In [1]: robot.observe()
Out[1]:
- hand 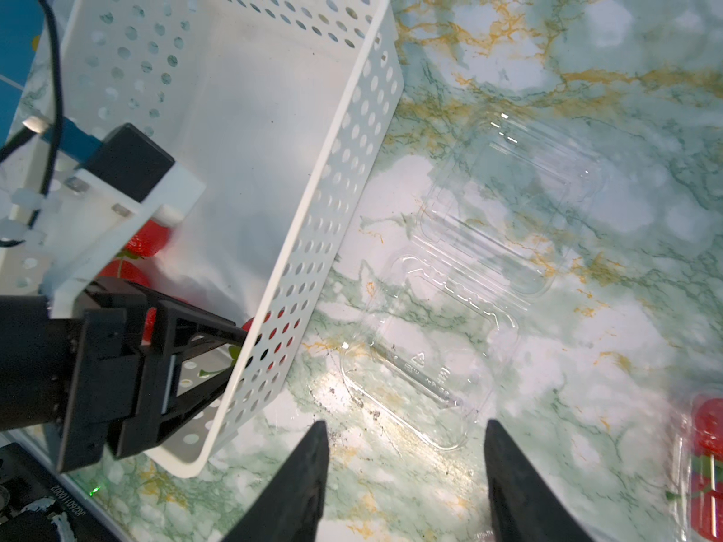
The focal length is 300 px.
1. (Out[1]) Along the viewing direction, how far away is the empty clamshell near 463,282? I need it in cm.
22.5 cm.
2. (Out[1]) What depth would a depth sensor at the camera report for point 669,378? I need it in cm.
18.1 cm.
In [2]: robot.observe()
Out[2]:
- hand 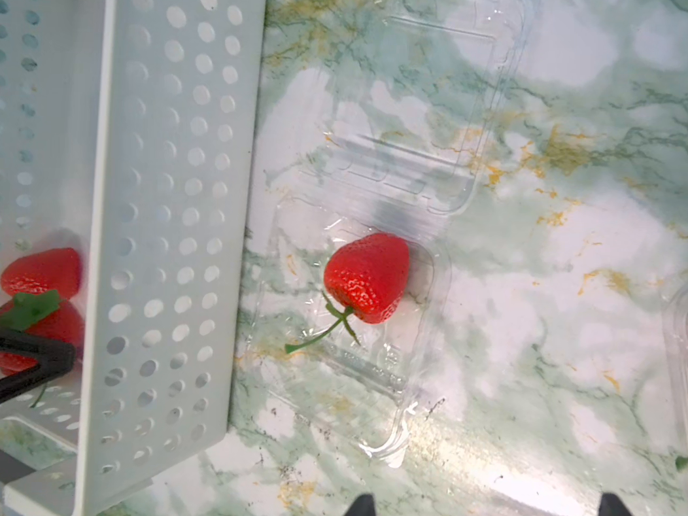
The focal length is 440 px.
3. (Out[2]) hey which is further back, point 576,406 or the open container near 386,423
The open container near 386,423.
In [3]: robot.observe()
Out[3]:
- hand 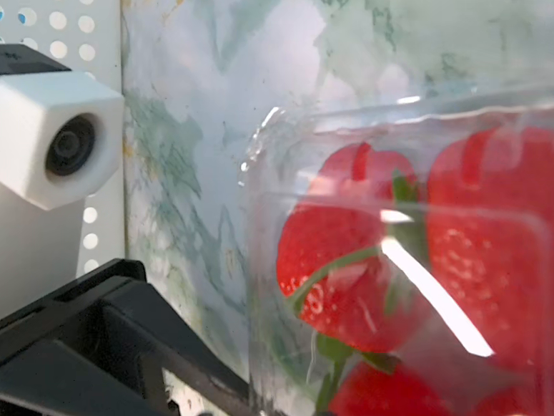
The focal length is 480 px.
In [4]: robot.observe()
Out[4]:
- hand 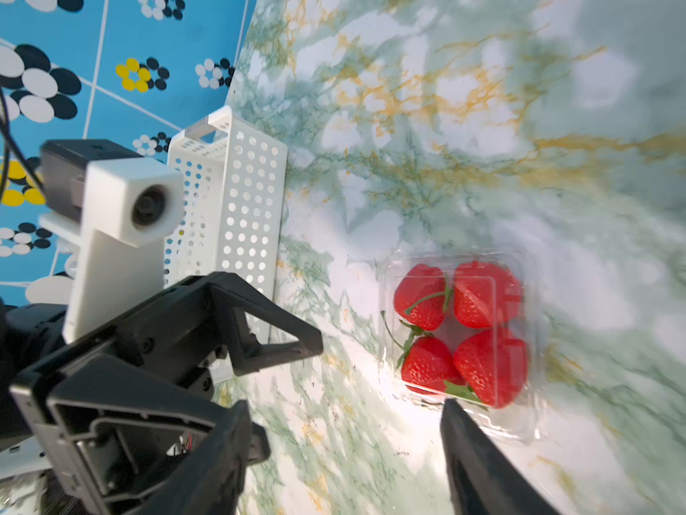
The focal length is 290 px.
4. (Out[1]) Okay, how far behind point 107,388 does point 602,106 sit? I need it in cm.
3.8 cm.
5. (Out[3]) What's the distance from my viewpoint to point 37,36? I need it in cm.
24.8 cm.
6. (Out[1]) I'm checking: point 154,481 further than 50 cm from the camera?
No.
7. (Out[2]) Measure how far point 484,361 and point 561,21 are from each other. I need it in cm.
15.3 cm.
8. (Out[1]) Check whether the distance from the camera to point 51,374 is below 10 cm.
No.
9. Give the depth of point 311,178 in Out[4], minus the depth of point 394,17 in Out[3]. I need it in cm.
20.4 cm.
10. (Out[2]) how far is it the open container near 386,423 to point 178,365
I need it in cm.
12.2 cm.
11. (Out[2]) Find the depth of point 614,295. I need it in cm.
16.8 cm.
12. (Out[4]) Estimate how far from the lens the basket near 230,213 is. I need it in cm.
31.5 cm.
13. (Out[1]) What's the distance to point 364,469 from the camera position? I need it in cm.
25.5 cm.
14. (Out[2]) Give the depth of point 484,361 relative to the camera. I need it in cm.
20.5 cm.
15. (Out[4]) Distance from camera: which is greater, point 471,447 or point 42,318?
Point 42,318.
